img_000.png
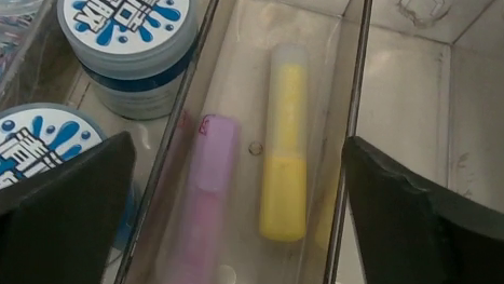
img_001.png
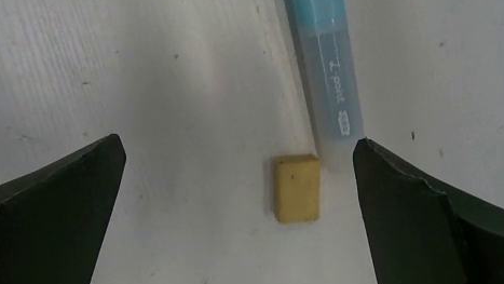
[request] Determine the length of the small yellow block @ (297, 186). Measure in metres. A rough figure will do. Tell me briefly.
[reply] Tip to tip, the small yellow block @ (297, 186) measures about 0.04 m.
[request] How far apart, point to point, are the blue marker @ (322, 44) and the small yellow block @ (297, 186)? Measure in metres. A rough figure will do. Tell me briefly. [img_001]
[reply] The 3D distance between the blue marker @ (322, 44) and the small yellow block @ (297, 186) comes to 0.07 m.
